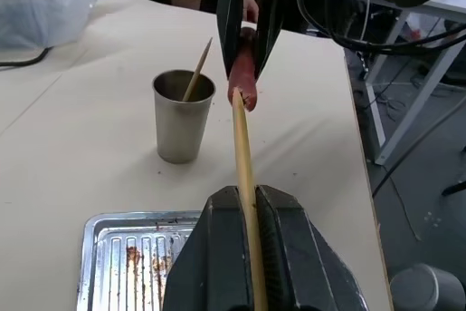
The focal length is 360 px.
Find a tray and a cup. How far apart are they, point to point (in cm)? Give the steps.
Tray: at (132, 249), depth ≈ 29.3 cm
Cup: at (180, 121), depth ≈ 33.9 cm
Offset in the image plane ≈ 11.7 cm
Depth offset = 33.9 − 29.3 = 4.6 cm
Total distance = √(offset in the image plane² + depth offset²) = √(11.7² + 4.6²) = 12.6 cm
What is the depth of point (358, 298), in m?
0.062
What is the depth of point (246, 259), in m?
0.066
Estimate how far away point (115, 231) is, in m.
0.303
